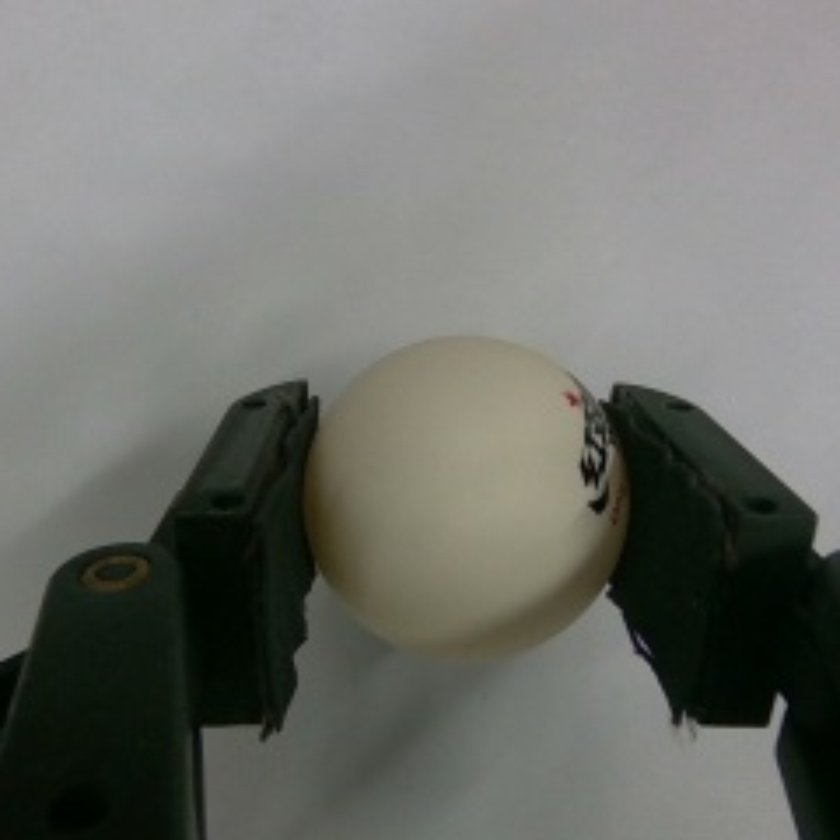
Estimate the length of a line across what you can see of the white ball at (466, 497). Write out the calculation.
Physical span ~ 3.4 cm
Opposite edges: (306, 497), (624, 497)
Span in pixels = 624 - 306 = 318 px
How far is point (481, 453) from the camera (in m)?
0.073
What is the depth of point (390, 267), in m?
0.146
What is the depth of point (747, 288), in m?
0.146
